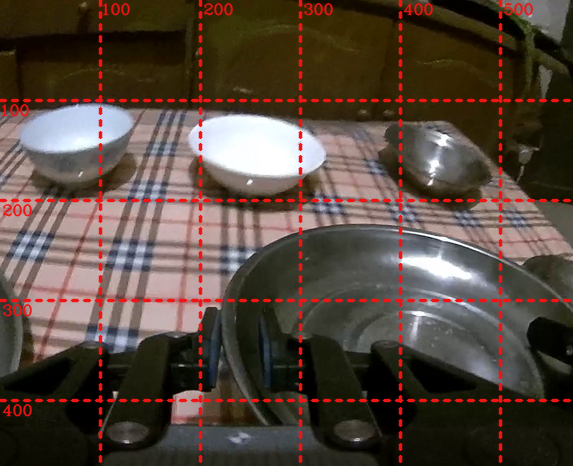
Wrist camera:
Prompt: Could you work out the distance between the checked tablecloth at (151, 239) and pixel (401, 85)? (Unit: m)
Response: 0.636 m

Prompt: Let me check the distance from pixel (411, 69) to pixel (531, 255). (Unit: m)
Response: 0.476 m

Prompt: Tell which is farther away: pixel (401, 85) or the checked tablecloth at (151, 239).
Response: pixel (401, 85)

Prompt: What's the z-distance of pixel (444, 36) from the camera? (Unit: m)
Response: 0.690 m

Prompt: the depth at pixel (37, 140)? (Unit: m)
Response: 0.357 m

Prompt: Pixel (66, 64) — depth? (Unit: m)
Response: 0.641 m

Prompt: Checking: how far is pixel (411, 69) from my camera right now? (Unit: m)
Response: 0.731 m

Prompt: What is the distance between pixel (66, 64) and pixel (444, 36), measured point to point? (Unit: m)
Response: 0.790 m

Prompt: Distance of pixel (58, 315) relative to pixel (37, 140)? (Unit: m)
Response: 0.221 m

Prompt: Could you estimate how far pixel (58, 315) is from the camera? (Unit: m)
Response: 0.258 m

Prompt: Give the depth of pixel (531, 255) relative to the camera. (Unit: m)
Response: 0.437 m

